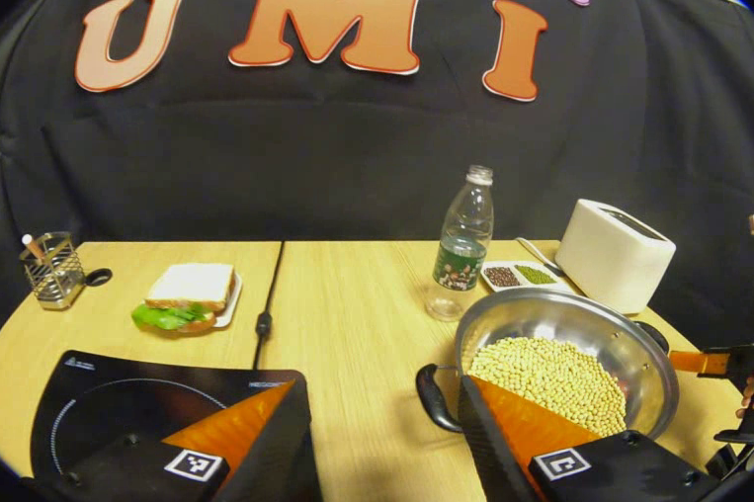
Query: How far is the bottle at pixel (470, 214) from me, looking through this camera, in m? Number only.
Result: 0.357
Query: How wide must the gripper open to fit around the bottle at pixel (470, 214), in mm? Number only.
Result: 60
